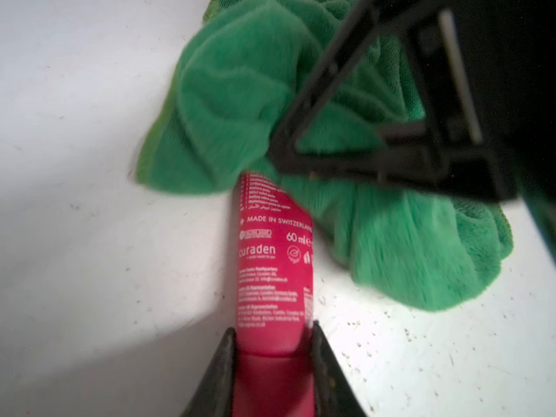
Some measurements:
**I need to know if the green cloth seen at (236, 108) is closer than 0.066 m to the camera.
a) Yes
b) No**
b

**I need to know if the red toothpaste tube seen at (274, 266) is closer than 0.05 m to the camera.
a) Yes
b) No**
b

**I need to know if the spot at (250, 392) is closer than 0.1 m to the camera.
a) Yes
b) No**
a

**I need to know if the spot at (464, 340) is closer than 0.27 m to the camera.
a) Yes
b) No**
a

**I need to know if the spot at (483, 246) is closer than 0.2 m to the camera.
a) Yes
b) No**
a

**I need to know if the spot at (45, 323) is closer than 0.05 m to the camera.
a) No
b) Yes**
a

